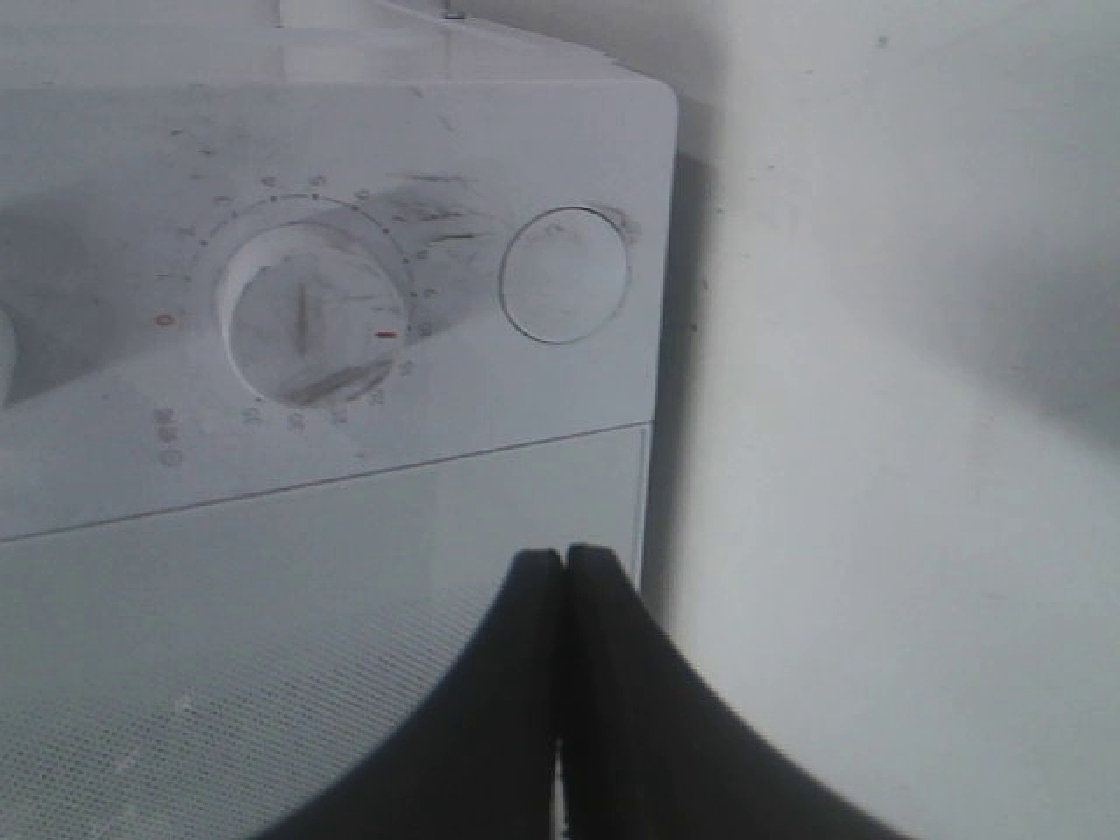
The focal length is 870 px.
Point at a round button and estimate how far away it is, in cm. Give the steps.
Location: (564, 273)
Endpoints: (563, 207), (563, 343)
Size in pixels = 343 - 207 = 136 px
Real size ≈ 3.5 cm
Depth = focal length · real size / size in pixels = 870 · 3.5 / 136 = 22.4 cm
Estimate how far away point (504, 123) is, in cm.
19.5
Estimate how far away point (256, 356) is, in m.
0.176
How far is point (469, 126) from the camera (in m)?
0.192
